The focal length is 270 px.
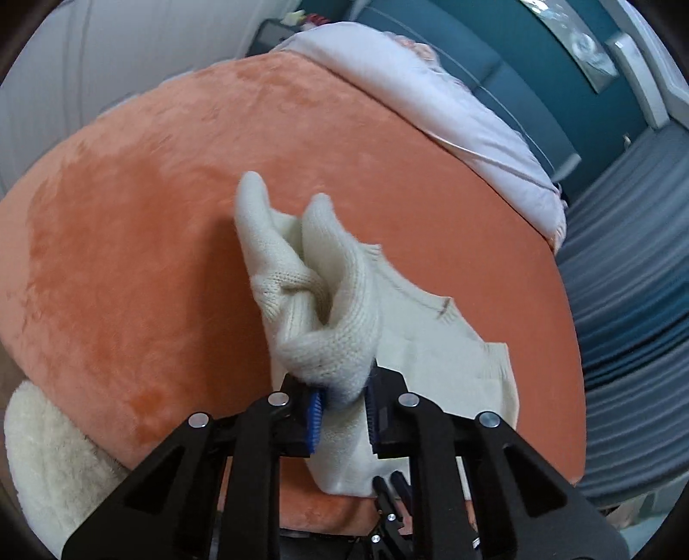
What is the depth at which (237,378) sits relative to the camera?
0.667ft

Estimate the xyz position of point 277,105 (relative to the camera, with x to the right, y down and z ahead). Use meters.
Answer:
(-0.134, -0.352, 0.435)

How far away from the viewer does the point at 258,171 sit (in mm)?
327

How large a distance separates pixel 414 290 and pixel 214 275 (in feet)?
0.828

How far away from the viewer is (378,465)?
19.8 centimetres

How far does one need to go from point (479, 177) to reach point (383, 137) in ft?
1.897

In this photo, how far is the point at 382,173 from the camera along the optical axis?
501mm

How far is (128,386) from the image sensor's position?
0.483 ft

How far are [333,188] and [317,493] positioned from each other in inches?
15.78

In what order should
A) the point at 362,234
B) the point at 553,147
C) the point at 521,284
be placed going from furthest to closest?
1. the point at 553,147
2. the point at 521,284
3. the point at 362,234

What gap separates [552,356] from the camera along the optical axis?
606mm

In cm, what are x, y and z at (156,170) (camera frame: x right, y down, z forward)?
(-22.6, -13.3, 23.9)

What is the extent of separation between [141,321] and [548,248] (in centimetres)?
175.2

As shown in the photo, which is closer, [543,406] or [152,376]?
[152,376]

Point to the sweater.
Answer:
(327, 302)

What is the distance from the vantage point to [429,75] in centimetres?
86.7

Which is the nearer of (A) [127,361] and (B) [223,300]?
(A) [127,361]

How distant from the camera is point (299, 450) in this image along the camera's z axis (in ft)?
0.209
